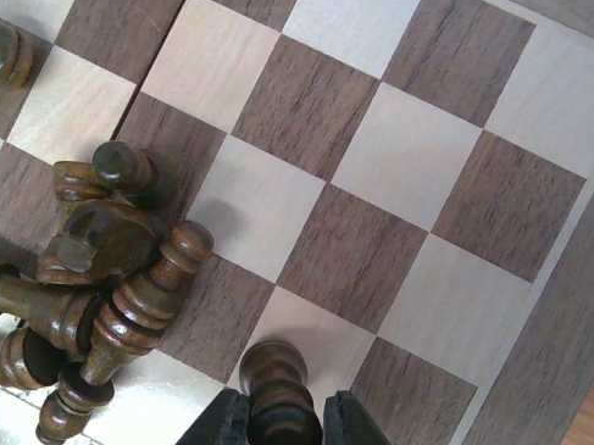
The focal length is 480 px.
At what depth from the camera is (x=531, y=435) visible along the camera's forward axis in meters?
0.12

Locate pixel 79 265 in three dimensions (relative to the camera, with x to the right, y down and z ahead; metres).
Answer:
(-0.044, 0.009, 0.094)

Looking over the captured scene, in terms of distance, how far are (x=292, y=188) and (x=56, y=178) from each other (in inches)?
2.37

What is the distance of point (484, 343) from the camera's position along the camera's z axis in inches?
4.89

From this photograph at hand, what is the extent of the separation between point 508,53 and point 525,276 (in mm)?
59

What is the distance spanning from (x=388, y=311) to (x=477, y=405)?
34 millimetres

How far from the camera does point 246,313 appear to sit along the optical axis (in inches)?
5.00

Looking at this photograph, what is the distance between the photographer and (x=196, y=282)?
128mm

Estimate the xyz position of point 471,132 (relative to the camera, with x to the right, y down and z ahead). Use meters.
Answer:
(0.046, -0.024, 0.128)

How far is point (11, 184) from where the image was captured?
0.13 metres

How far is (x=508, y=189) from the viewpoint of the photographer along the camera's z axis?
0.415ft

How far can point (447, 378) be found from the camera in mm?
124

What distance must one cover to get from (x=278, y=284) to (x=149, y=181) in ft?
0.14

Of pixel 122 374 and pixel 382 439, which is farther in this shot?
pixel 122 374

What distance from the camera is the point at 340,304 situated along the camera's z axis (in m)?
0.13

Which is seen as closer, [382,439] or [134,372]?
[382,439]

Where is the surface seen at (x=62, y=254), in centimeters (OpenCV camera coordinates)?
(-4.7, 0.6, 9.4)

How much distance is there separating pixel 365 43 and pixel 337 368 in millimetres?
87

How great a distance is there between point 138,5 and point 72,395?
0.346 ft

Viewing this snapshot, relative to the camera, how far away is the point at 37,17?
13.5 centimetres

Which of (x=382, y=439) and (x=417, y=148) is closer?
(x=382, y=439)
